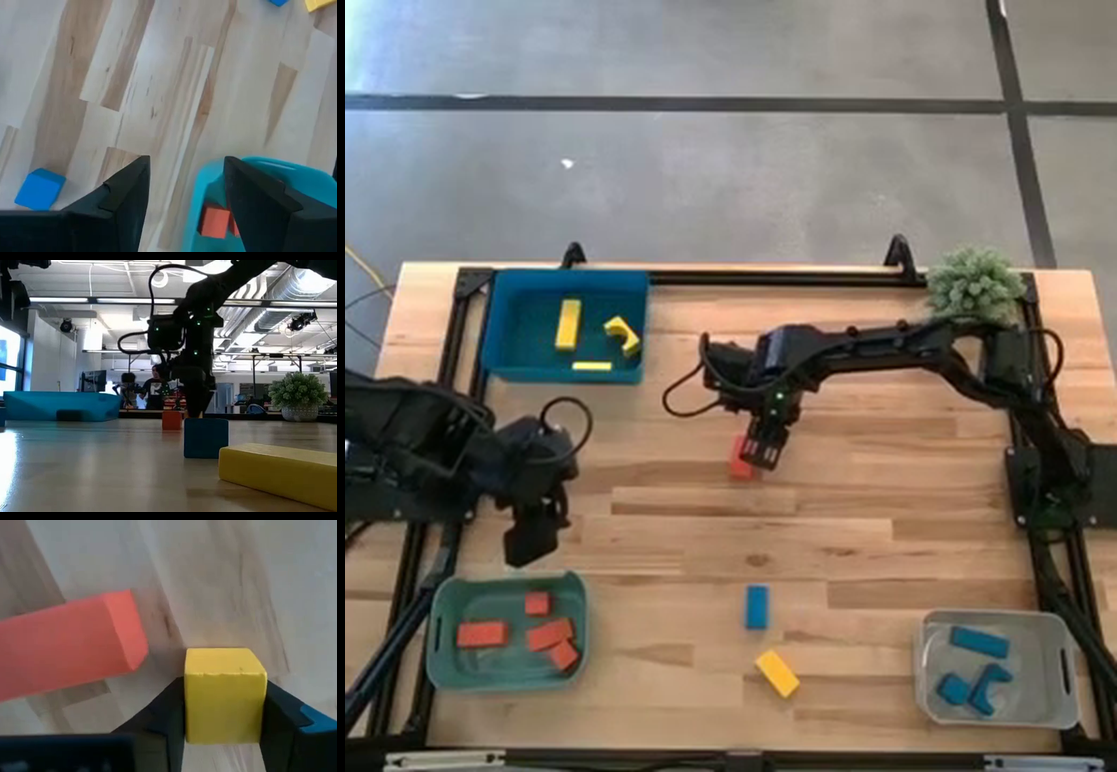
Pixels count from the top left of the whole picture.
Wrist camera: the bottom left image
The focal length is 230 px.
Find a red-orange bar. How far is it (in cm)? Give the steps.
Location: (51, 650)
Edge pixels: (42, 609), (63, 687)
Size in the image = √((63 - 42)² + (687 - 609)²) = 81 px
Physical size ≈ 2.8 cm
Depth = focal length · physical size / size in the image = 230 · 2.8 / 81 = 8.0 cm
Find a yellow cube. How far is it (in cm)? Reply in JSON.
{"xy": [225, 692], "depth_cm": 8.3}
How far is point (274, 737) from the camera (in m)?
0.075
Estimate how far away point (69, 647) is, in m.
0.078
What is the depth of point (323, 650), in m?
0.109
